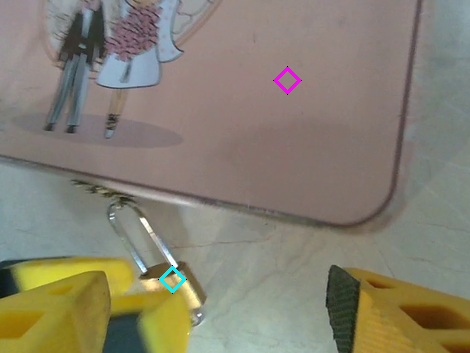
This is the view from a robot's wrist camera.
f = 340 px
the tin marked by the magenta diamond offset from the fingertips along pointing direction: 2in.
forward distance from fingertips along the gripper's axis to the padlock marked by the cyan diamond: 3in.
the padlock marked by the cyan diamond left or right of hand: Left.
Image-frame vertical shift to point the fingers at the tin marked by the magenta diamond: Up.
